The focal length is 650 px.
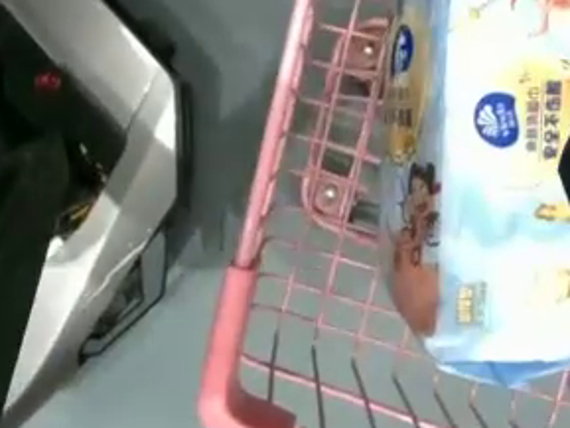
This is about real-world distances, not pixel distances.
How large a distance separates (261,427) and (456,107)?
0.166 m

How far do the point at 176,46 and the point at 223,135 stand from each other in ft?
0.526

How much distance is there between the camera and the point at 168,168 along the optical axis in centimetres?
82.5

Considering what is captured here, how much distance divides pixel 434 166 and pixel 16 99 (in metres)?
0.702

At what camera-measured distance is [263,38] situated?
3.229ft

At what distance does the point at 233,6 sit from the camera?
3.228ft

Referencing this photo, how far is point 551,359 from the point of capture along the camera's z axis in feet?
0.947

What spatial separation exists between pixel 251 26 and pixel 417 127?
73.2cm

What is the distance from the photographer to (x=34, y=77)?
0.818 m

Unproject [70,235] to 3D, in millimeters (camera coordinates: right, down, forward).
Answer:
(-282, 29, 831)

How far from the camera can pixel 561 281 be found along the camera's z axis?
286mm

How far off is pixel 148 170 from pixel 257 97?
25.3 centimetres

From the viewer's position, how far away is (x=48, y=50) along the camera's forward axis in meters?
0.802

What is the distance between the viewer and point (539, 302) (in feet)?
0.943

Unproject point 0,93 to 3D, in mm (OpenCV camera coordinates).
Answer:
(-382, -160, 839)

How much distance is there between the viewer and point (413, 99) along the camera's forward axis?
312 millimetres

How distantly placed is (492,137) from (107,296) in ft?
2.344

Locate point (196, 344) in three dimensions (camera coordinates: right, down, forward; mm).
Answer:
(-150, 217, 1080)
